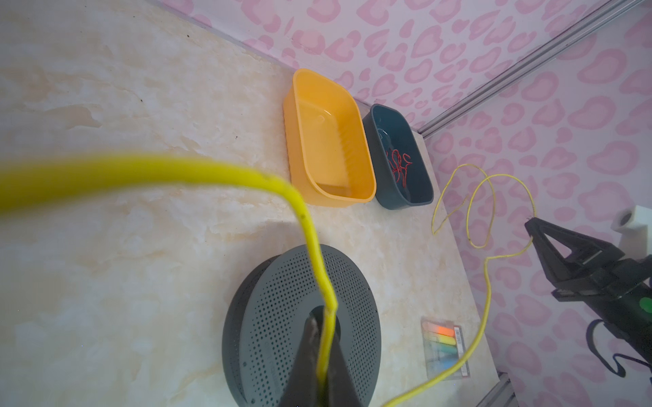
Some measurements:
The real-world distance between point (361, 228) and point (438, 38) is approximately 45.6 centimeters.
When point (437, 109) and point (368, 253) are compared by distance to the camera, the closer is point (368, 253).
Looking through the camera, point (438, 38) is about 53.3 centimeters away.
The distance from the camera to point (394, 368) is 40.2 centimeters.
The straight-line distance between point (334, 202) and point (437, 109) is 60.0 centimeters.
From the viewpoint of this photo, point (361, 228) is 47.0 centimeters away.
The distance from point (532, 15) to point (368, 253) is 62.7 centimeters.
The estimated depth of point (334, 202) from the camera is 39.0 centimeters.
